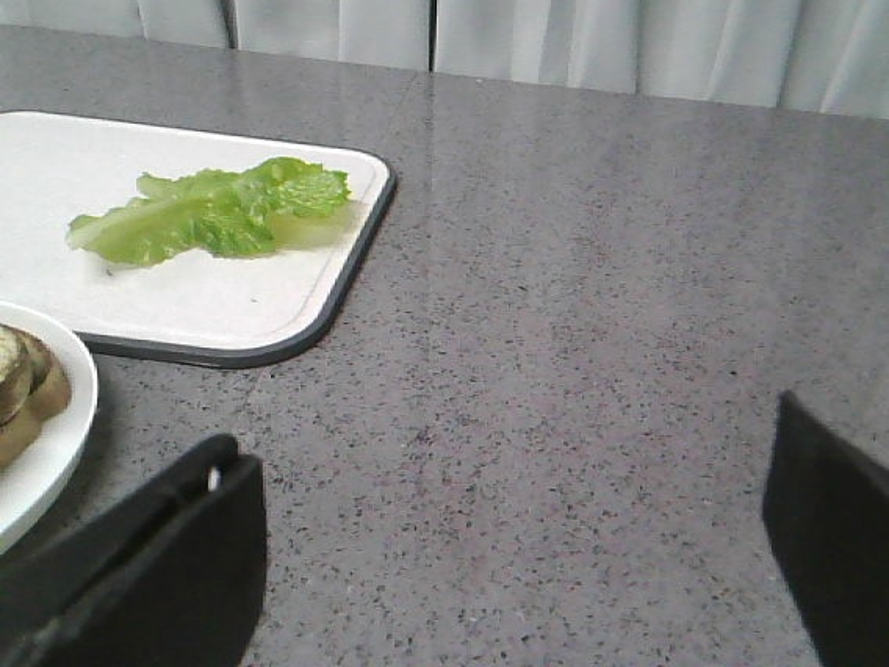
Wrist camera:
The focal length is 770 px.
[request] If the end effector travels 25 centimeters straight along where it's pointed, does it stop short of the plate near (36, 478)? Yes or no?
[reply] No.
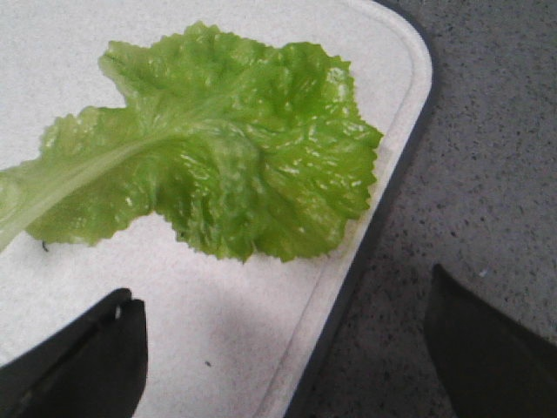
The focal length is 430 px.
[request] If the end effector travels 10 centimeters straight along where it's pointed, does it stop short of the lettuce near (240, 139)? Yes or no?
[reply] No.
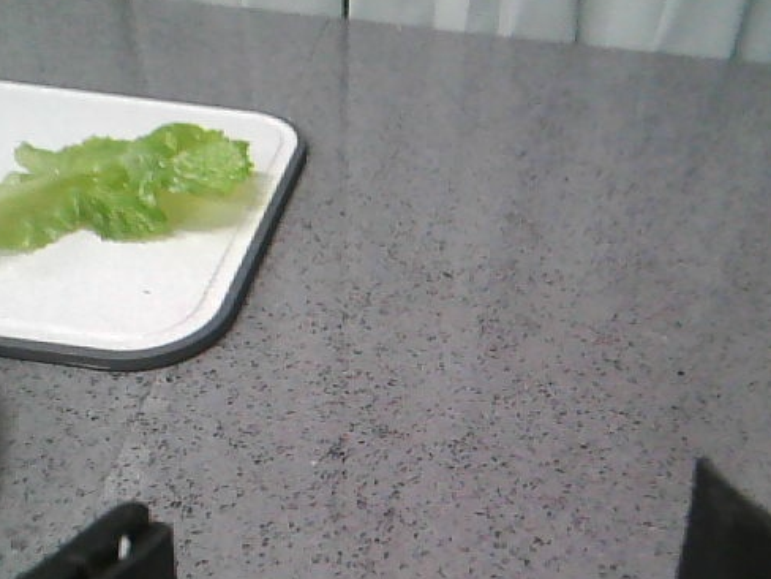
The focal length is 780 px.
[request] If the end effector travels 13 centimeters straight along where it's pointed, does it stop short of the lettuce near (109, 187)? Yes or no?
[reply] Yes.
